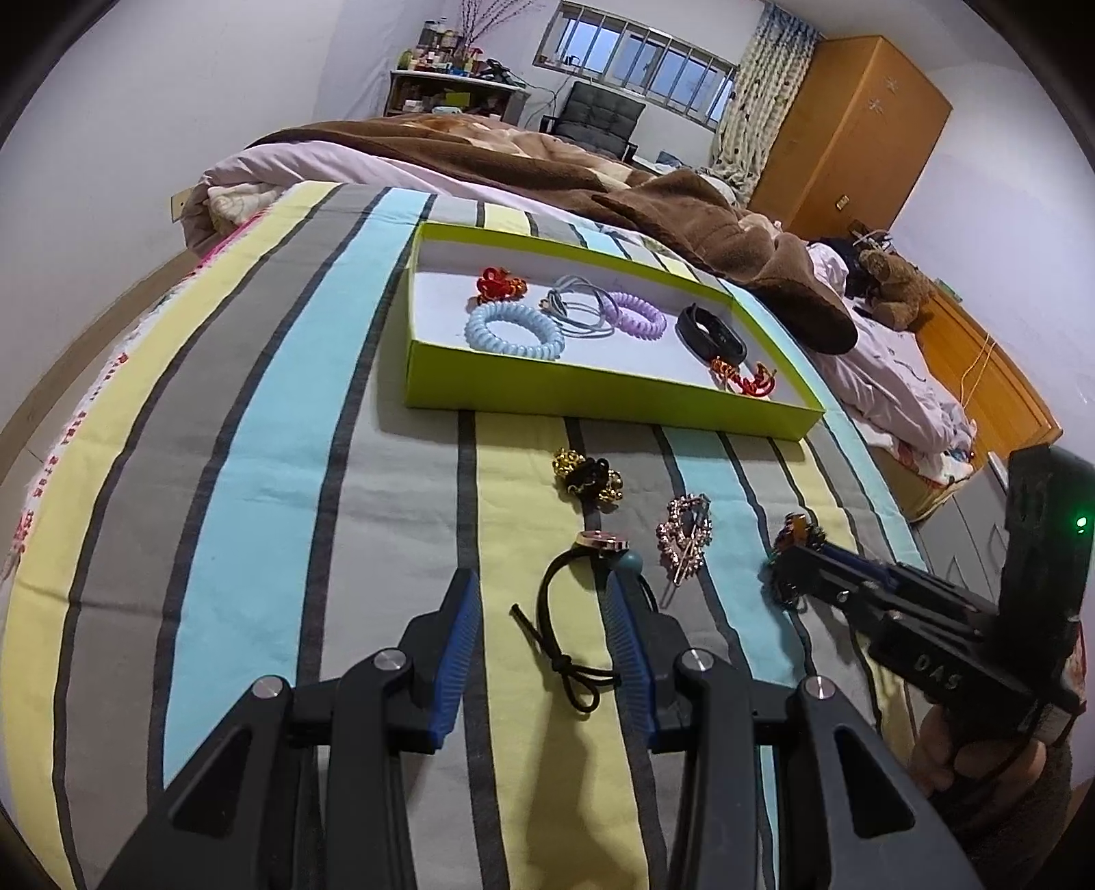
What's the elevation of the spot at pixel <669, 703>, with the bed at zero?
Around 6.2 cm.
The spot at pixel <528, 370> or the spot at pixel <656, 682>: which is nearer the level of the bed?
The spot at pixel <528, 370>.
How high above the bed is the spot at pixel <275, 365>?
Around 0.0 cm.
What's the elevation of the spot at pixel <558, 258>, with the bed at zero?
Around 1.9 cm.
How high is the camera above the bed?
Around 13.2 cm.
